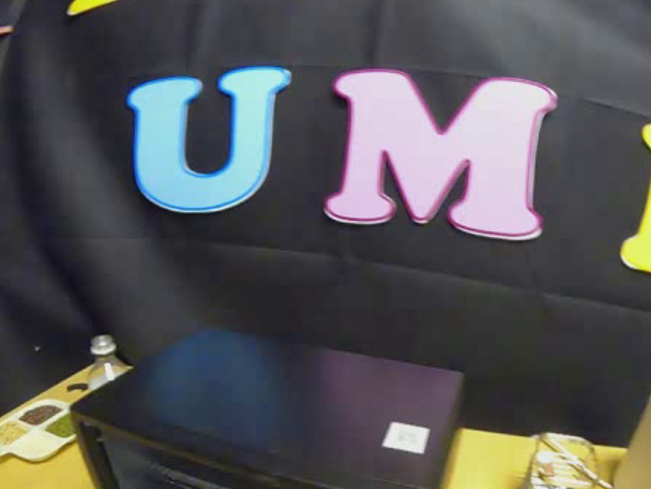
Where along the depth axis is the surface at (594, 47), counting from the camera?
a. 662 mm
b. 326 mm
a
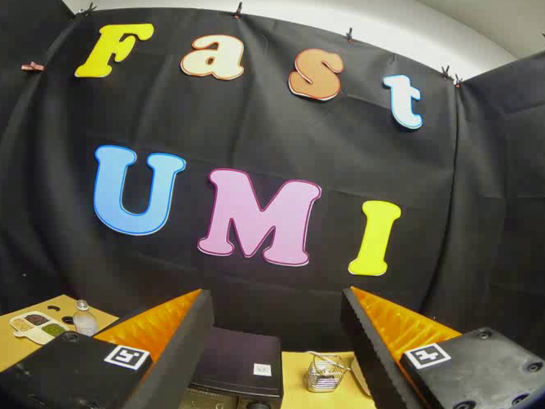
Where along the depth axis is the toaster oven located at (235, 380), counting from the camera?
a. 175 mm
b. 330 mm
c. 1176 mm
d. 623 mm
b
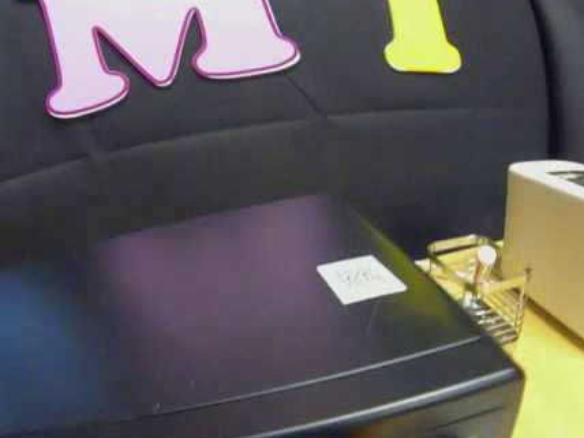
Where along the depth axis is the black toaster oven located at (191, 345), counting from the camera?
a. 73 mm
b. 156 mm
b
